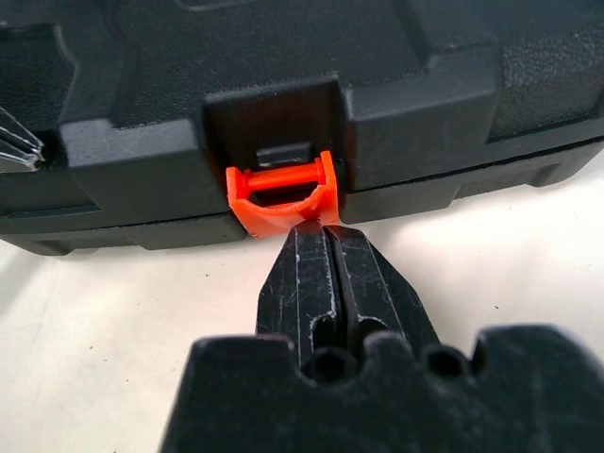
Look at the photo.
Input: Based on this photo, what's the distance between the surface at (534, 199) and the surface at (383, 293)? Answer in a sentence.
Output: The Euclidean distance from the surface at (534, 199) to the surface at (383, 293) measures 8.6 cm.
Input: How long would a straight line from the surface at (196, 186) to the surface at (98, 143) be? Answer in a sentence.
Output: The distance from the surface at (196, 186) to the surface at (98, 143) is 2.3 cm.
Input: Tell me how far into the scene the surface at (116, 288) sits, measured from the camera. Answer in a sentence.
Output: From where the picture was taken, the surface at (116, 288) is about 13.7 cm away.
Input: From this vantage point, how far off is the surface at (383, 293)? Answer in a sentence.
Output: The distance from the camera to the surface at (383, 293) is 6.9 cm.
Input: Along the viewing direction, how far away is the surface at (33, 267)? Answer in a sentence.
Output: The surface at (33, 267) sits 14.8 cm from the camera.
